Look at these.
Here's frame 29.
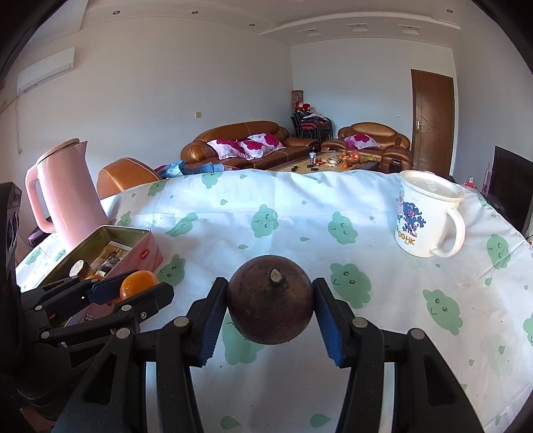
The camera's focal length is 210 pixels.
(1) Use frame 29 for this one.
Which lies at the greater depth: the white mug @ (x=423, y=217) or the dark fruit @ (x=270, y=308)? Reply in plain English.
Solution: Between the white mug @ (x=423, y=217) and the dark fruit @ (x=270, y=308), the one lying at greater depth is the white mug.
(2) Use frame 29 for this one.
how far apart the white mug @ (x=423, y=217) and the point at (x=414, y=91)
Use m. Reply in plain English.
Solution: The direct distance between the white mug @ (x=423, y=217) and the point at (x=414, y=91) works out to 4.178 m.
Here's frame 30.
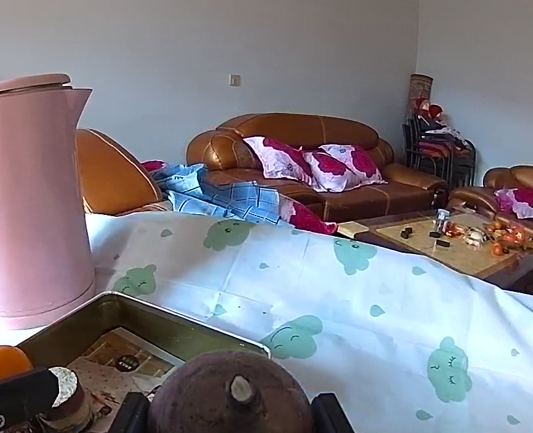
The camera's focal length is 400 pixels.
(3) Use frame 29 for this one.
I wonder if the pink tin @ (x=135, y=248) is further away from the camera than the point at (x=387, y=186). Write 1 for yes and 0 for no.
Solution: 0
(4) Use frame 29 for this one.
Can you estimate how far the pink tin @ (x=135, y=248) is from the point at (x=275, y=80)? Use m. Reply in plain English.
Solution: Between the point at (x=275, y=80) and the pink tin @ (x=135, y=248), the distance is 4.341 m.
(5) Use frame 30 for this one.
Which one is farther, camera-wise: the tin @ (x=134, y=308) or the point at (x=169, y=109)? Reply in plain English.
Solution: For the tin @ (x=134, y=308) versus the point at (x=169, y=109), the deeper object is the point at (x=169, y=109).
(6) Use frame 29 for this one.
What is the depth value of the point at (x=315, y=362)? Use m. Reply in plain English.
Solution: The distance between the lens and the point at (x=315, y=362) is 0.135 m.
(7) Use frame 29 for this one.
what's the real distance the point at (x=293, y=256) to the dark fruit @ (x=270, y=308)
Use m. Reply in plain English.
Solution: The point at (x=293, y=256) and the dark fruit @ (x=270, y=308) are 0.166 m apart.
